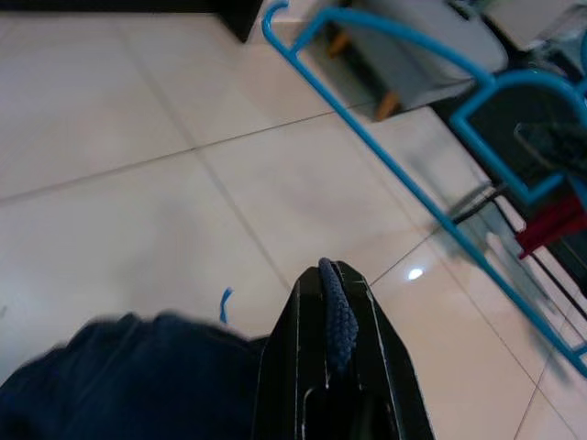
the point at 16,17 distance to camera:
85.0 cm.
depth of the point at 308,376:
6.7 cm.
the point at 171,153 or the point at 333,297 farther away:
The point at 171,153.
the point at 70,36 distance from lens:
89.9 cm.
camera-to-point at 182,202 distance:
86.7 cm.
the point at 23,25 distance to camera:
85.1 cm.
